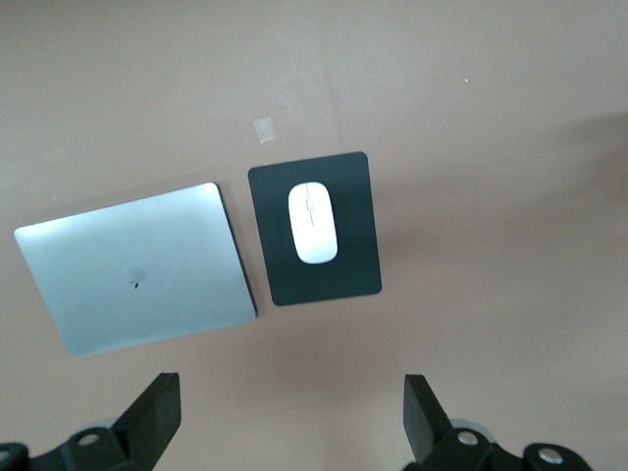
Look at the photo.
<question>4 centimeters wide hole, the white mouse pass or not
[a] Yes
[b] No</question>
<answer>b</answer>
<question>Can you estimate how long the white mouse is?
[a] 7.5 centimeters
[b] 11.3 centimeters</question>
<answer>b</answer>
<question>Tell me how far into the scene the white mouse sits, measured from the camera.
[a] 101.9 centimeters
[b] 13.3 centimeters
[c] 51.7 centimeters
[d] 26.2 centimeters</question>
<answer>c</answer>
